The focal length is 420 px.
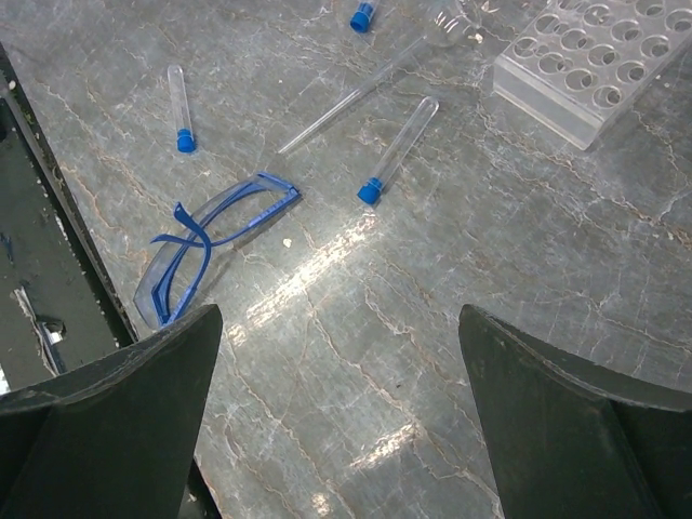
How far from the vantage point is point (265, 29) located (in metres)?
0.36

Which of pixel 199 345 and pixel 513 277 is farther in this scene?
pixel 513 277

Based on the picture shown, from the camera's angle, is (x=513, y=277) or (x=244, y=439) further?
(x=244, y=439)

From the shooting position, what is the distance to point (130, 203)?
1.215 ft

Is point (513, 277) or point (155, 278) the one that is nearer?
point (513, 277)

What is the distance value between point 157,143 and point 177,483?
0.33m

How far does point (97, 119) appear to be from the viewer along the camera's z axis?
1.308ft

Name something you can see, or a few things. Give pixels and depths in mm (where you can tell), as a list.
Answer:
- clear rack (589, 70)
- table (454, 281): 279 mm
- safety glasses (205, 247)

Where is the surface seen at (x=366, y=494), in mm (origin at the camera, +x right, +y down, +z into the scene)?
(14, 152, 273)

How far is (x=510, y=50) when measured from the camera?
26.0 cm

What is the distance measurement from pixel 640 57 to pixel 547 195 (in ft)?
0.29

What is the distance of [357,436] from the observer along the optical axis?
28.1 centimetres

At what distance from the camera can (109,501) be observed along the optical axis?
8.0 cm

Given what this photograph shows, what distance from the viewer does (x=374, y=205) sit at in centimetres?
30.4

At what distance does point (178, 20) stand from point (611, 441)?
0.46 meters

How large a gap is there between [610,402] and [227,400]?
11.35 inches

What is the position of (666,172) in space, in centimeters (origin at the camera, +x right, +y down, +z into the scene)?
(19.6, -5.3, 25.4)

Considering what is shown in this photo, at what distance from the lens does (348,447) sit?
0.923ft
